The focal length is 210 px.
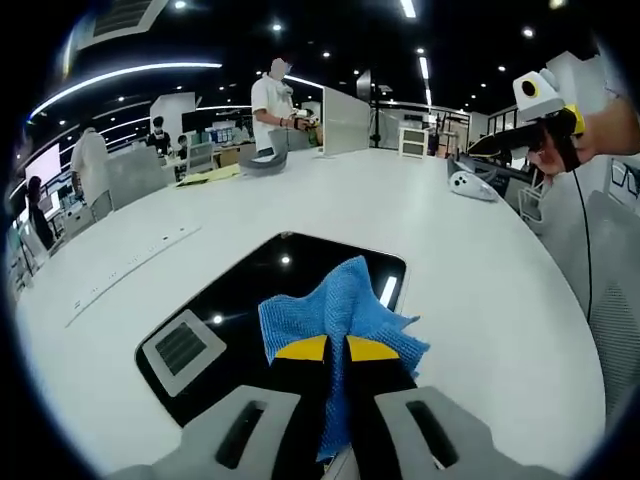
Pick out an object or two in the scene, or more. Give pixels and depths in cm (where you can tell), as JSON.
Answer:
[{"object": "blue cleaning cloth", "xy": [335, 310], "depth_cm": 12.8}, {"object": "white table", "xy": [480, 260], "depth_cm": 21.3}, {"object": "dark mirror", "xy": [240, 300]}]

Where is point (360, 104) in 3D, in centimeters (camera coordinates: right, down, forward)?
(19.6, -94.2, 118.1)

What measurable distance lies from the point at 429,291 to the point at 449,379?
88mm

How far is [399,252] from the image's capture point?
23.2 centimetres

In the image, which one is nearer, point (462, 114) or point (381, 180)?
point (381, 180)

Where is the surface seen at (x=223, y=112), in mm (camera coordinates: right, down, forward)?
(-3178, -3903, 4721)

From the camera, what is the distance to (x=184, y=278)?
18.6 centimetres

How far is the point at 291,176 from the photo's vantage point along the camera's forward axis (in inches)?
22.76

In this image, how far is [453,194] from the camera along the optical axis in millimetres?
463

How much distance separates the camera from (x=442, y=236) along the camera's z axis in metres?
0.266

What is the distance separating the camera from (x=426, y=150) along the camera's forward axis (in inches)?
44.12

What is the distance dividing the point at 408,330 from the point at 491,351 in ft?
0.240

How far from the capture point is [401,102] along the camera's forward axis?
4986mm

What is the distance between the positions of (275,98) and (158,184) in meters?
1.030

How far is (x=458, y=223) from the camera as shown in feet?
1.005

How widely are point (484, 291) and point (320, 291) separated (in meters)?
0.164

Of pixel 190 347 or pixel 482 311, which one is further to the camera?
pixel 482 311

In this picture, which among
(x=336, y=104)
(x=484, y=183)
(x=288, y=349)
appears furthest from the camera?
(x=336, y=104)
